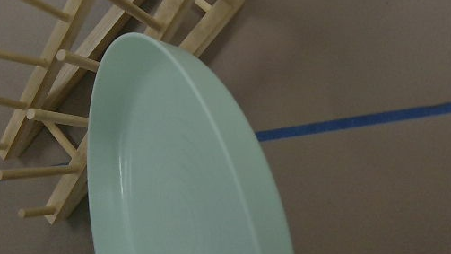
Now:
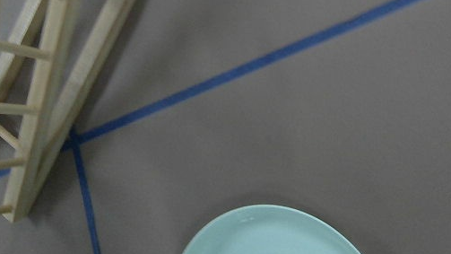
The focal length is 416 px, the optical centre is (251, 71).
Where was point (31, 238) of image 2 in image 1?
[67, 244]
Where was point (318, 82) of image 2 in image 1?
[388, 159]
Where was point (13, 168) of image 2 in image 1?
[66, 174]
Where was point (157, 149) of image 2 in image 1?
hidden
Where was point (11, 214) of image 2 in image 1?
[52, 216]
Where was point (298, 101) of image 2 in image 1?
[364, 174]
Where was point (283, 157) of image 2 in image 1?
[340, 225]
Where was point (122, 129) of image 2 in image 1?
hidden
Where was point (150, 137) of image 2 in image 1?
hidden
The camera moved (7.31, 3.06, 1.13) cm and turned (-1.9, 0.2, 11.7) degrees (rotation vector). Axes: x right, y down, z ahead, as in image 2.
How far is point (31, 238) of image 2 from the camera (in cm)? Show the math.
In image 1: (67, 244)
Lens distortion: small
With the camera's turn undone = (67, 244) rotated by (1.9, -0.2, -11.7) degrees = (105, 262)
Parallax in x = 105 - 31 = 74 px
Pixels from centre = 105 - 251 = -146 px
Depth = (focal length * move right - pixels from centre * move ahead) / parallax = (416 * 7.31 - (-146) * 1.13) / 74 = (3040.96 - (-164.98)) / 74 = 3205.94 / 74 = 43.3 cm
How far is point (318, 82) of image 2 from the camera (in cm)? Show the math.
In image 1: (388, 159)
Lens distortion: small
With the camera's turn undone = (388, 159) rotated by (1.9, -0.2, -11.7) degrees = (399, 115)
Parallax in x = 399 - 318 = 81 px
Pixels from centre = 399 - 251 = 148 px
Depth = (focal length * move right - pixels from centre * move ahead) / parallax = (416 * 7.31 - 148 * 1.13) / 81 = (3040.96 - 167.24) / 81 = 2873.72 / 81 = 35.5 cm
